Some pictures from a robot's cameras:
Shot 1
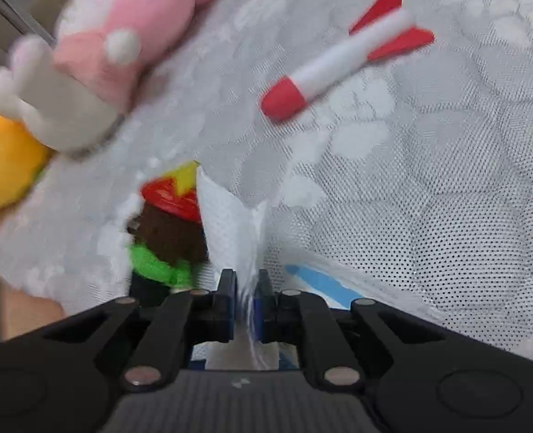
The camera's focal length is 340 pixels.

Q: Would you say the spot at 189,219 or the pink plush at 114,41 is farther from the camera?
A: pink plush at 114,41
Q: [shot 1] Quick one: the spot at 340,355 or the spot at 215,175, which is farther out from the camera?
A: spot at 215,175
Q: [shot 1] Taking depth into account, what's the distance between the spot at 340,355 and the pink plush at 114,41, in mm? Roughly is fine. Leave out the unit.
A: 462
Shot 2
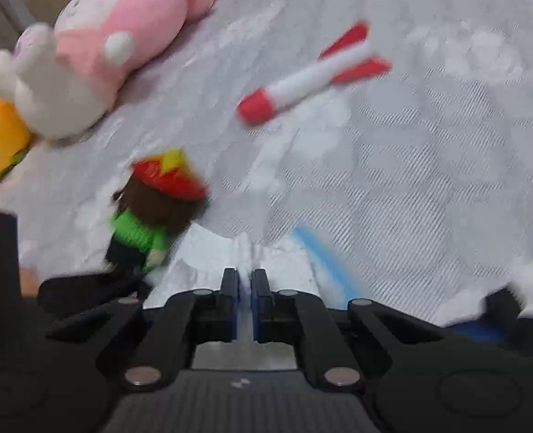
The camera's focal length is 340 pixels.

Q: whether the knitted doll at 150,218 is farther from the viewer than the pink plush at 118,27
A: No.
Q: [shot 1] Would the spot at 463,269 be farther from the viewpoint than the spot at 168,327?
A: Yes.
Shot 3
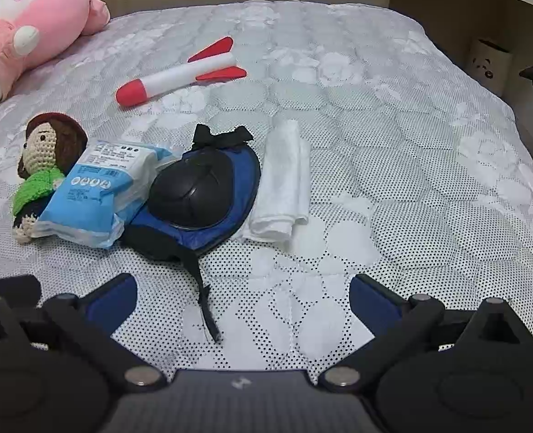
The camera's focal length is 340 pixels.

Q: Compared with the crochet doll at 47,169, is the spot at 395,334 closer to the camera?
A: Yes.
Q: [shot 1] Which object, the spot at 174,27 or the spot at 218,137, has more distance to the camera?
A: spot at 174,27
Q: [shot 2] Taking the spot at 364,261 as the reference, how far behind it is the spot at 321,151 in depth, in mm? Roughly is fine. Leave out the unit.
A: 70
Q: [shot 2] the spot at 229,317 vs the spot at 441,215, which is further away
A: spot at 441,215
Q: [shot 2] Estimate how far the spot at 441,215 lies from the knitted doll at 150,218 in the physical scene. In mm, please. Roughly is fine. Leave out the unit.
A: 233
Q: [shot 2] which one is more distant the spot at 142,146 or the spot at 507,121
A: spot at 142,146
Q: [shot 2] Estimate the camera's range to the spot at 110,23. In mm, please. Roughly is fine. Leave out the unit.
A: 452
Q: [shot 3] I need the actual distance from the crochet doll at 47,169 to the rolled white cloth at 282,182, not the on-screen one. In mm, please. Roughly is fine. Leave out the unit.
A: 218
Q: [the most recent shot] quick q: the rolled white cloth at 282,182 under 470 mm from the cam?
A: Yes.
